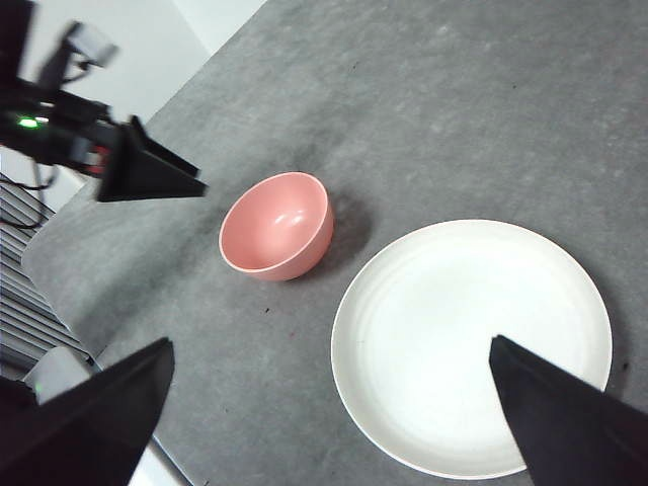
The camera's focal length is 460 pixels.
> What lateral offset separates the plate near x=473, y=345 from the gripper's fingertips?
right 10.8 centimeters
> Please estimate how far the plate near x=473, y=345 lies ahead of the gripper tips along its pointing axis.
19.4 centimeters
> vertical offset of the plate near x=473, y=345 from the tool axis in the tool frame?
down 13.0 centimeters
